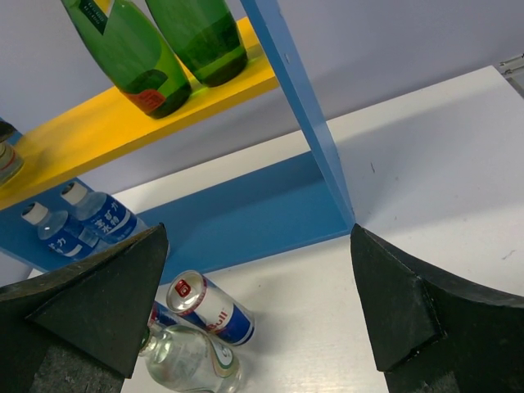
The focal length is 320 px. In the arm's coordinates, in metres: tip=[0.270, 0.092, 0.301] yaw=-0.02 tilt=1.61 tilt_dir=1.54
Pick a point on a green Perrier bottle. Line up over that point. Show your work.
Green Perrier bottle: at (124, 42)
Spot straight below the gripper: (385, 378)
Gap right in the image ~ -0.112 m
Gap up in the image ~ 0.206 m
Image right, in the arm's axes = (cos(yaw), sin(yaw)) = (cos(-0.02), sin(-0.02)) = (1.000, -0.020)
Image up, in the arm's axes = (-sin(yaw), cos(yaw)) = (0.020, 1.000)
Move = gap right * image right + gap up * image up = -0.112 * (1.000, -0.020) + 0.206 * (0.020, 1.000) = (-0.108, 0.208) m
Goal = tip + move = (0.270, 0.092) + (-0.108, 0.208) = (0.162, 0.300) m
Length of the move = sqrt((-0.108)**2 + 0.208**2) = 0.234 m
Already lined up (within 0.02 m)? 0.234 >= 0.02, so no
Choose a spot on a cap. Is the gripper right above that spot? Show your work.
Cap: at (75, 191)
Spot straight below the gripper: (385, 378)
Gap right in the image ~ -0.356 m
Gap up in the image ~ 0.233 m
Image right, in the arm's axes = (cos(yaw), sin(yaw)) = (cos(-0.02), sin(-0.02)) = (1.000, -0.020)
Image up, in the arm's axes = (-sin(yaw), cos(yaw)) = (0.020, 1.000)
Move = gap right * image right + gap up * image up = -0.356 * (1.000, -0.020) + 0.233 * (0.020, 1.000) = (-0.351, 0.240) m
Goal = tip + move = (0.270, 0.092) + (-0.351, 0.240) = (-0.081, 0.332) m
Length of the move = sqrt((-0.351)**2 + 0.240**2) = 0.425 m
Lined up (within 0.02 m)? 0.425 >= 0.02, so no
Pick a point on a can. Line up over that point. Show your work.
Can: at (195, 299)
Spot straight below the gripper: (385, 378)
Gap right in the image ~ -0.167 m
Gap up in the image ~ 0.068 m
Image right, in the arm's axes = (cos(yaw), sin(yaw)) = (cos(-0.02), sin(-0.02)) = (1.000, -0.020)
Image up, in the arm's axes = (-sin(yaw), cos(yaw)) = (0.020, 1.000)
Move = gap right * image right + gap up * image up = -0.167 * (1.000, -0.020) + 0.068 * (0.020, 1.000) = (-0.166, 0.071) m
Goal = tip + move = (0.270, 0.092) + (-0.166, 0.071) = (0.104, 0.163) m
Length of the move = sqrt((-0.166)**2 + 0.071**2) = 0.181 m
Already lined up (within 0.02 m)? 0.181 >= 0.02, so no
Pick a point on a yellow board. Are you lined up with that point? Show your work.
Yellow board: at (106, 127)
Spot straight below the gripper: (385, 378)
Gap right in the image ~ -0.234 m
Gap up in the image ~ 0.246 m
Image right, in the arm's axes = (cos(yaw), sin(yaw)) = (cos(-0.02), sin(-0.02)) = (1.000, -0.020)
Image up, in the arm's axes = (-sin(yaw), cos(yaw)) = (0.020, 1.000)
Move = gap right * image right + gap up * image up = -0.234 * (1.000, -0.020) + 0.246 * (0.020, 1.000) = (-0.229, 0.251) m
Goal = tip + move = (0.270, 0.092) + (-0.229, 0.251) = (0.041, 0.343) m
Length of the move = sqrt((-0.229)**2 + 0.251**2) = 0.340 m
Lined up (within 0.02 m)? 0.340 >= 0.02, so no
